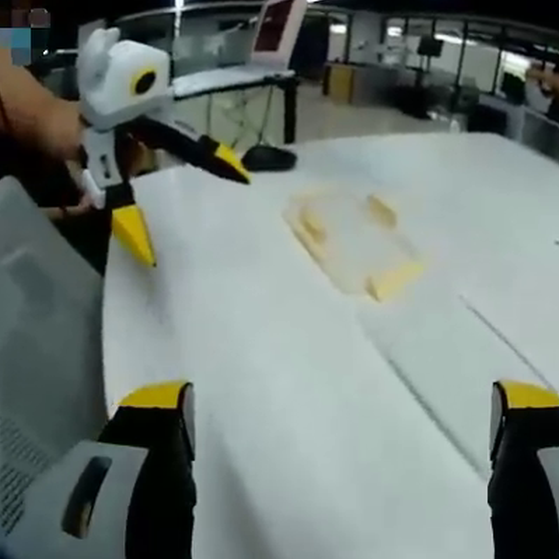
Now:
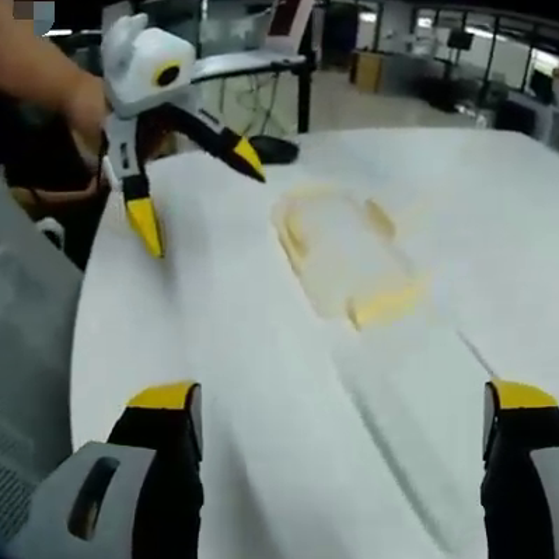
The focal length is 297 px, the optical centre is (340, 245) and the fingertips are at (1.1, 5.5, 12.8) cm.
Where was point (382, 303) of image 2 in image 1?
[396, 280]
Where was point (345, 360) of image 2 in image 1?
[372, 327]
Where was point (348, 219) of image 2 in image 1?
[353, 212]
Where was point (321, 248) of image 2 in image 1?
[336, 237]
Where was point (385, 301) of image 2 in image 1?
[398, 279]
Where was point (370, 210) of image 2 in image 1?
[372, 204]
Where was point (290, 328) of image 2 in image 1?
[320, 305]
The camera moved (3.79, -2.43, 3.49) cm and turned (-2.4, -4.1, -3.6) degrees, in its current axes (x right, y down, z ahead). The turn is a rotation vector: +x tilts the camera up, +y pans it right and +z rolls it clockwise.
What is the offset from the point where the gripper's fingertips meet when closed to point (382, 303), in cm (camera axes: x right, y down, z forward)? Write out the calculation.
Same point in image 1: (396, 280)
Lens distortion: small
Without the rotation = (396, 280) rotated by (2.4, 4.1, 3.6) degrees = (416, 272)
Disparity in x = 416 - 382 = 34 px
Pixels from centre = 416 - 340 = 76 px
Depth = (focal length * move right - pixels from centre * move ahead) / disparity = (297 * 3.79 - 76 * 3.49) / 34 = (1125.63 - 265.24) / 34 = 860.39 / 34 = 25.3 cm
Right of the camera ~ 3.7 cm
Down from the camera ~ 5.1 cm
Offset = (right, down, depth) - fingertips = (3.7, 5.1, 25.3) - (1.1, 5.5, 12.8) = (2.6, -0.4, 12.5) cm
Is that point where the fingertips would close? no
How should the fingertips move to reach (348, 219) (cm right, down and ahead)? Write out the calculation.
Same point in image 1: (353, 212)
Lens distortion: small
Without the rotation = (353, 212) rotated by (2.4, 4.1, 3.6) degrees = (377, 201)
Disparity in x = 377 - 348 = 29 px
Pixels from centre = 377 - 340 = 37 px
Depth = (focal length * move right - pixels from centre * move ahead) / disparity = (297 * 3.79 - 37 * 3.49) / 29 = (1125.63 - 129.13) / 29 = 996.5 / 29 = 34.4 cm
Right of the camera = (x - centre x) * depth / focal length = (348 - 340) * 34.4 / 297 = 0.9 cm
Down from the camera = (y - centre y) * depth / focal length = (219 - 245) * 34.4 / 297 = -3.0 cm
Offset = (right, down, depth) - fingertips = (0.9, -3.0, 34.4) - (1.1, 5.5, 12.8) = (-0.2, -8.5, 21.6) cm
Is that point where the fingertips would close? no
